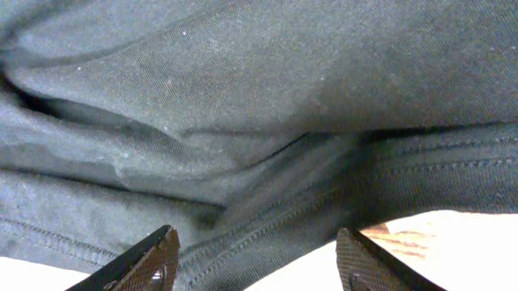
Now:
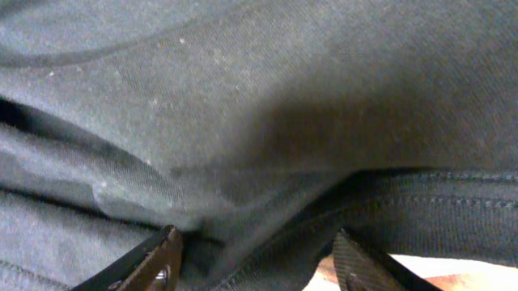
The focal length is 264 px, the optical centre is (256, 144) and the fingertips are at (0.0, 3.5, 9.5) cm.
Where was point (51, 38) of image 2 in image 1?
[73, 41]
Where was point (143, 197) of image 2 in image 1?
[158, 164]
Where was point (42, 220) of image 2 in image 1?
[75, 193]
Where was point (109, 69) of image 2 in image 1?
[127, 60]
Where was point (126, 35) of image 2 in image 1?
[136, 33]
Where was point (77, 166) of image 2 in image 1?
[103, 142]
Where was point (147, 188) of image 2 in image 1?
[162, 156]
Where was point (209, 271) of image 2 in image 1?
[215, 225]
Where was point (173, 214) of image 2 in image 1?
[183, 180]
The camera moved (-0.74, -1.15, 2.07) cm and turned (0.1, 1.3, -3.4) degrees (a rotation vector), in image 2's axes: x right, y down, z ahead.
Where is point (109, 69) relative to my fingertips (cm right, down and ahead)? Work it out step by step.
Match in image 1: (127, 60)
Lens distortion: small, but the parallax is too slight for a reliable depth
Depth ≈ 8.7 cm
Right of the camera = (x − centre x) × depth ÷ focal length = (109 − 256) × 8.7 ÷ 264 = -4.8 cm
Down from the camera = (y − centre y) × depth ÷ focal length = (69 − 144) × 8.7 ÷ 264 = -2.5 cm
Offset = (right, down, depth) − fingertips = (-4.8, -2.5, 8.7) − (0.0, 3.5, 9.5) = (-4.8, -6.0, -0.8) cm
Would the fingertips close on that exact spot? no
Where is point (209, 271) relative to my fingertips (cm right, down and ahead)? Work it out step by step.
Match in image 1: (215, 225)
Lens distortion: small
Without the rotation = (215, 225) rotated by (-0.1, -1.3, 3.4) degrees = (204, 223)
Parallax in y = 223 − 271 = -48 px
Pixels from centre = 223 − 144 = 79 px
Depth = (focal length × move down − pixels from centre × move ahead) ÷ parallax = (264 × (-1.15) − 79 × 2.07) ÷ (-48) = (-303.6 − 163.53) ÷ (-48) = -467.13 ÷ (-48) = 9.7 cm
Right of the camera = (x − centre x) × depth ÷ focal length = (209 − 256) × 9.7 ÷ 264 = -1.7 cm
Down from the camera = (y − centre y) × depth ÷ focal length = (271 − 144) × 9.7 ÷ 264 = 4.7 cm
Offset = (right, down, depth) − fingertips = (-1.7, 4.7, 9.7) − (0.0, 3.5, 9.5) = (-1.7, 1.2, 0.2) cm
Would the fingertips close on that exact spot? maybe
